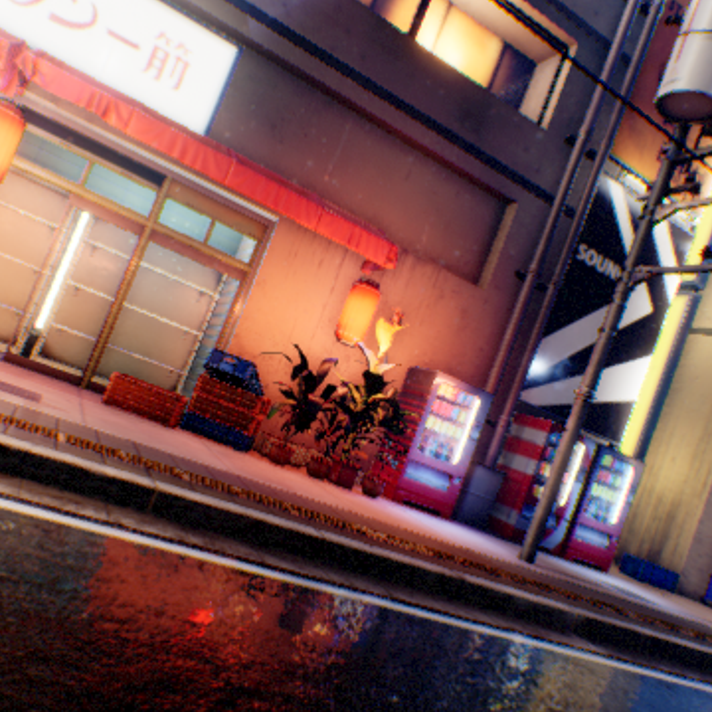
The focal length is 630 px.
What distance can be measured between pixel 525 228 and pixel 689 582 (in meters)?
8.19

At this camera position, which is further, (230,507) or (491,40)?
(491,40)

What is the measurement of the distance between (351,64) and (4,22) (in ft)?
15.4

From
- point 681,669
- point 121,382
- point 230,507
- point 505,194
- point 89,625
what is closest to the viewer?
point 89,625

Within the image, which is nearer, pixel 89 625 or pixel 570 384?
pixel 89 625

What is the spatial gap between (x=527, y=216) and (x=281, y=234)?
4.47m

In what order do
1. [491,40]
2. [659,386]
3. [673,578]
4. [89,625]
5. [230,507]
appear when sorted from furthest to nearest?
1. [659,386]
2. [673,578]
3. [491,40]
4. [230,507]
5. [89,625]

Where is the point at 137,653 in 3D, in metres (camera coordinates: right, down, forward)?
(-0.85, 1.16, 2.40)

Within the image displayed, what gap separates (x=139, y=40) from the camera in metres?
8.51

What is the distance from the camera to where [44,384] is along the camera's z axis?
730cm

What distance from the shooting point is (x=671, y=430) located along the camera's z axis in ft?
48.5

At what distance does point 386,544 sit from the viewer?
5645 mm

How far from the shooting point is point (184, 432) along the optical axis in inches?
316

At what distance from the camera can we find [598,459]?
36.2ft

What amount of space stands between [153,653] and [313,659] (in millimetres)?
879

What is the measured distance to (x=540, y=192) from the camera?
11.2 m

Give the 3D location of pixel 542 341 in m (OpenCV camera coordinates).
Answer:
(3.23, -0.24, 11.23)

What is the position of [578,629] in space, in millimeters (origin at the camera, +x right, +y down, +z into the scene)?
(2100, 2614, 6087)

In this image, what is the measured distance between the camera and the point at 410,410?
9.81 meters

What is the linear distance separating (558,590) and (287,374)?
4685 mm

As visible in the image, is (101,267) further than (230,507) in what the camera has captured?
Yes

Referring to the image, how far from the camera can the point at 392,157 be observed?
33.8 feet

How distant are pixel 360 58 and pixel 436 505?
6.87 m
